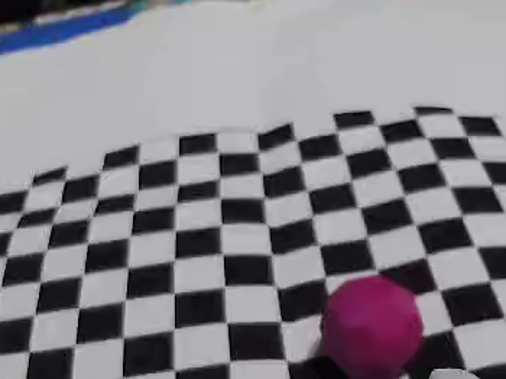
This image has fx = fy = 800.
- For a grab at the centre of this view, which way would the grab be too far relative to the pink ball, right or left?
= left
- If I flick the pink ball sideways toward whichever left-or-right border of the image is farthest, does it go left or right?
= left
- Rotating the image by a full turn, which half holds the checkered cloth seen at (151, 285), left or right?
= left
